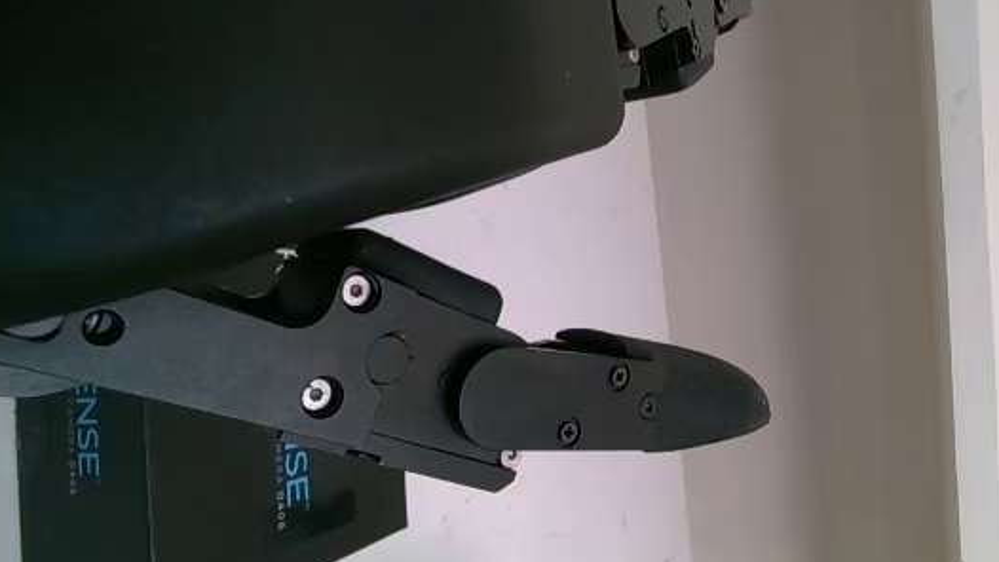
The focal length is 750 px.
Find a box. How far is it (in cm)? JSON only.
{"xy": [166, 515], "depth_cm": 13.7}
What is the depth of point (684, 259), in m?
0.480
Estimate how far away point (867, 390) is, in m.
0.455
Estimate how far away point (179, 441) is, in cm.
14.1
